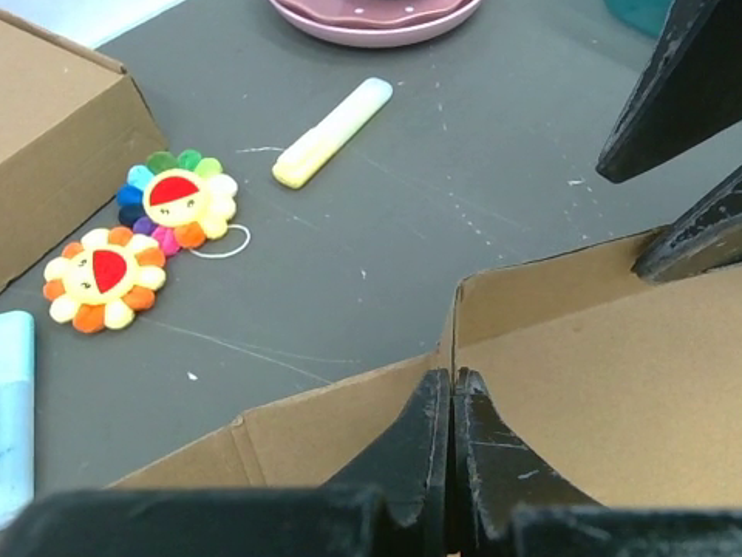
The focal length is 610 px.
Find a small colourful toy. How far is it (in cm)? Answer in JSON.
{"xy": [104, 277], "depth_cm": 34.0}
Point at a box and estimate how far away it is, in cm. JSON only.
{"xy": [48, 118], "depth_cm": 35.2}
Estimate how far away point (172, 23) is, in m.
0.512
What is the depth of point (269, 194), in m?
0.405
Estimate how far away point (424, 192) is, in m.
0.408
